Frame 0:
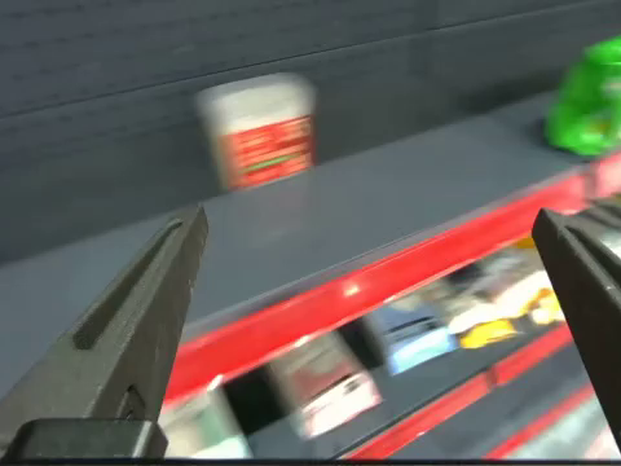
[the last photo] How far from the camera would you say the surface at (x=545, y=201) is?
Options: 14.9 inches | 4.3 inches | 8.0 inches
14.9 inches
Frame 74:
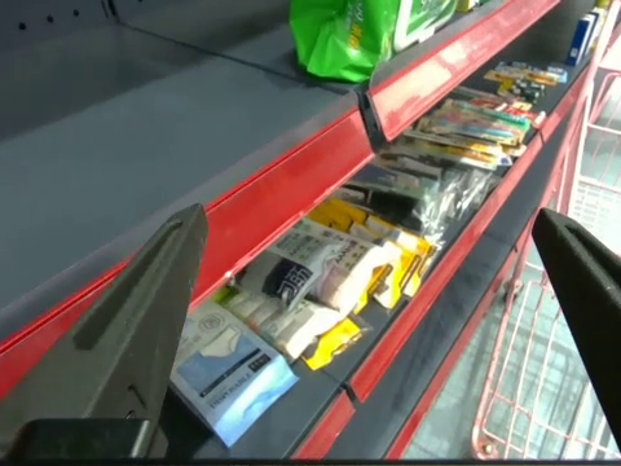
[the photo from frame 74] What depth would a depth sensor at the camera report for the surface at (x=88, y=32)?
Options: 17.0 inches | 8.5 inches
17.0 inches
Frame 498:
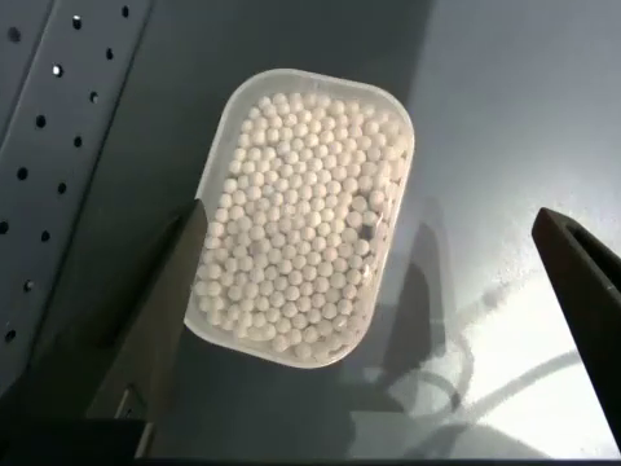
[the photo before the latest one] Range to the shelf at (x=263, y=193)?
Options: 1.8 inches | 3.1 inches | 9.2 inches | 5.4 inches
9.2 inches
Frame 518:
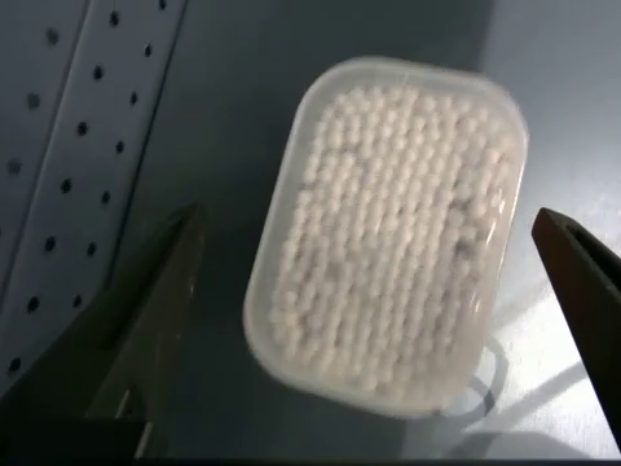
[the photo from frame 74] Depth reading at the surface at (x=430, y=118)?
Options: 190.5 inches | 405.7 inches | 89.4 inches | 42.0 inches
42.0 inches
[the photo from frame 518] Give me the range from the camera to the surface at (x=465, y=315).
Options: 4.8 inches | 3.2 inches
4.8 inches
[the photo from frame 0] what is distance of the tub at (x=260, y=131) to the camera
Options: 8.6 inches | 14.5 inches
14.5 inches
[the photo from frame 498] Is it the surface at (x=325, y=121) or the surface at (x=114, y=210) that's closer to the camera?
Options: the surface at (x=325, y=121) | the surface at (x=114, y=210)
the surface at (x=325, y=121)
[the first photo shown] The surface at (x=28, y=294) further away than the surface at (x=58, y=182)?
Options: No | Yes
No
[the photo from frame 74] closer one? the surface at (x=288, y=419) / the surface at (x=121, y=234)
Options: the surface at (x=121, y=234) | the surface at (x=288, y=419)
the surface at (x=121, y=234)
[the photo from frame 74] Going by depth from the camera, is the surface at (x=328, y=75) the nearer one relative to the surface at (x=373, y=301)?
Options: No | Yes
Yes
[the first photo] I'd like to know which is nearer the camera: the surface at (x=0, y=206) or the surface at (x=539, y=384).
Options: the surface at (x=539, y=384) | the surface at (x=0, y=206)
the surface at (x=0, y=206)
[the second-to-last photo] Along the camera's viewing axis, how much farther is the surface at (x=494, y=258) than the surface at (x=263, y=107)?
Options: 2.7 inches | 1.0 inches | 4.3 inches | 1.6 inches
2.7 inches
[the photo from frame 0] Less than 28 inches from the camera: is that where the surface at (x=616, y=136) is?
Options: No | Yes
Yes
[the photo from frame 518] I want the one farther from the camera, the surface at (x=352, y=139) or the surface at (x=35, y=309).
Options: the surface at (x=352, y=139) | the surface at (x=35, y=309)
the surface at (x=35, y=309)
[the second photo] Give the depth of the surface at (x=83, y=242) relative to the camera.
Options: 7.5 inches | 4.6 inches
7.5 inches
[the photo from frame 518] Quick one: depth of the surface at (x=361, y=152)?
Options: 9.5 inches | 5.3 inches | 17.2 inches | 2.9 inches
5.3 inches
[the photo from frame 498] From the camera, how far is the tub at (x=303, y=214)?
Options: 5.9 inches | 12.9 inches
5.9 inches
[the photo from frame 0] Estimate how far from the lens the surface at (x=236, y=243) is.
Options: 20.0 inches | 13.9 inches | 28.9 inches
13.9 inches
